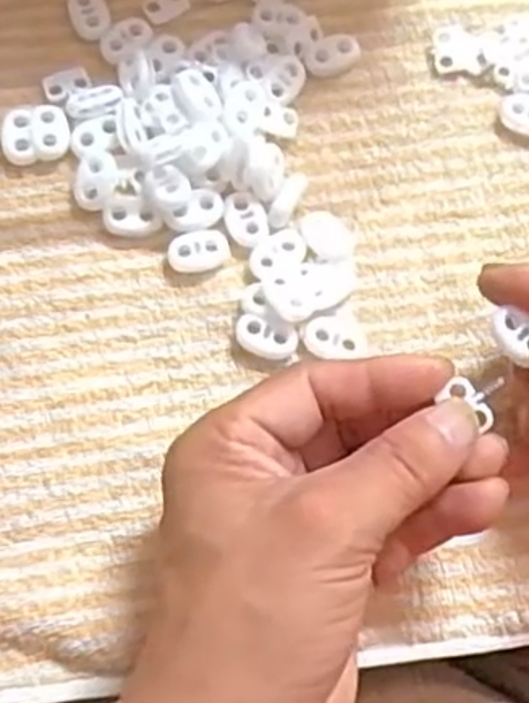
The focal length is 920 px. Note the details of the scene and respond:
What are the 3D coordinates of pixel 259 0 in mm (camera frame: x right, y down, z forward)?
(-2, -142, 367)

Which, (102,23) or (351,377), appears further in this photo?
(102,23)

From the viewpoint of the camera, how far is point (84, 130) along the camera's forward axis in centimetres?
34.5

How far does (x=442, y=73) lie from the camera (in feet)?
1.204

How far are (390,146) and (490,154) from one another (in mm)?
39

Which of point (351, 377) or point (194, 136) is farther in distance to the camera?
point (194, 136)

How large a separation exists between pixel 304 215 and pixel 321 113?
4.6 centimetres

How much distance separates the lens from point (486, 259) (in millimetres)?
348

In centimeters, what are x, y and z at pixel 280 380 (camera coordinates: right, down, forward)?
(0.5, 0.9, 28.0)

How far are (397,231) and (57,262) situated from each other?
0.419ft

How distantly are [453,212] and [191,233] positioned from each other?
10.1cm

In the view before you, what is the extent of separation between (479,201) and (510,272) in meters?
0.068

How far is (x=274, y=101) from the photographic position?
35.1 cm

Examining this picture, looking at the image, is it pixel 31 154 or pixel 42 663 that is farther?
pixel 31 154

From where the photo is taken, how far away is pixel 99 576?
1.008 feet

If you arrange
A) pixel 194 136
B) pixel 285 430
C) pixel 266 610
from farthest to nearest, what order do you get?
pixel 194 136, pixel 285 430, pixel 266 610

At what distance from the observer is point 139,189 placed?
341 mm

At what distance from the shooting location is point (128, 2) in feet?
1.190

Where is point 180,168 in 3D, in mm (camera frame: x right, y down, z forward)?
(-31, -68, 337)

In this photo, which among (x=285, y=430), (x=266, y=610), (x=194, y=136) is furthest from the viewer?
(x=194, y=136)

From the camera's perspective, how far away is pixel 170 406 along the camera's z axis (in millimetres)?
326

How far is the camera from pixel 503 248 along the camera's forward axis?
1.146ft

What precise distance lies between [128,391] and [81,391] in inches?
0.65
